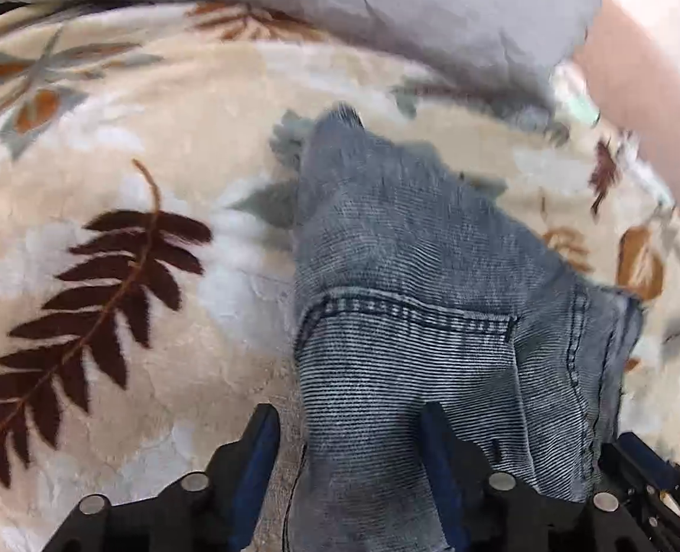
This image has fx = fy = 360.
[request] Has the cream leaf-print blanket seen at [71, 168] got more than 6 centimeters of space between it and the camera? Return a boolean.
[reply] True
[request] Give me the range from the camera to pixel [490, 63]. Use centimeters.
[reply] 23.8 centimeters.
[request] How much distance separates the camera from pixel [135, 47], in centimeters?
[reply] 18.7 centimeters.
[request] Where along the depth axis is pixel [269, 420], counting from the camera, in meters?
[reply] 0.104 meters.
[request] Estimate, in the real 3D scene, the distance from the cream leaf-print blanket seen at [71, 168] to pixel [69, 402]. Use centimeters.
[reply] 11.7 centimeters.
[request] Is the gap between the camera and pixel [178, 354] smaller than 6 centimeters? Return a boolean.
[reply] False
